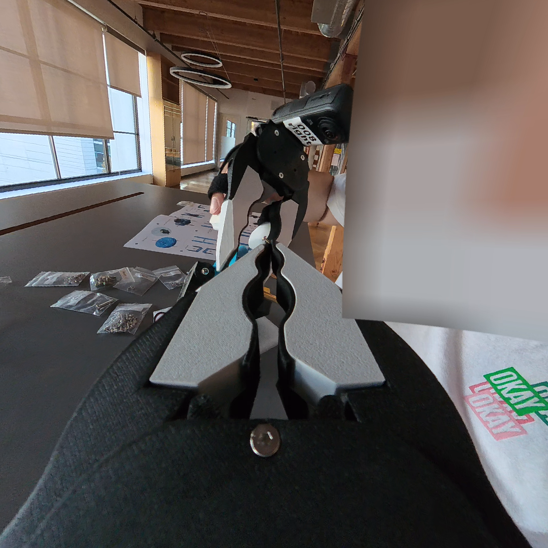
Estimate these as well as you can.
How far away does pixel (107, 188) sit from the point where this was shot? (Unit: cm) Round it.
Close to 84 cm.
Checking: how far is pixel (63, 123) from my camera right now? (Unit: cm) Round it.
Depth: 369 cm.
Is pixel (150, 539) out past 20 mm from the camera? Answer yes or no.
Yes
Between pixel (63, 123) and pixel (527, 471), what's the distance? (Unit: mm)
Estimated: 5424 mm.
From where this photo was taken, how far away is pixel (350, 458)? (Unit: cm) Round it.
About 5 cm.
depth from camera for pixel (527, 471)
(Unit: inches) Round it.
6 in.
